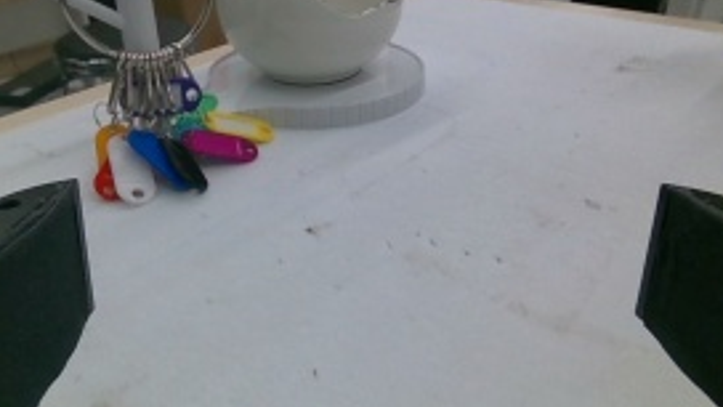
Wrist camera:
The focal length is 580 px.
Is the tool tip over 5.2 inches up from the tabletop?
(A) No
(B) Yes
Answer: A
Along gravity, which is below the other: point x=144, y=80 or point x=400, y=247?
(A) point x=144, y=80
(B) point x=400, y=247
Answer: B
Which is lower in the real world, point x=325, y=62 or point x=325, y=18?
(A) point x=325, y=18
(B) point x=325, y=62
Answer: B
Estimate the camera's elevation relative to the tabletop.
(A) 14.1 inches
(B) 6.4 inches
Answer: B
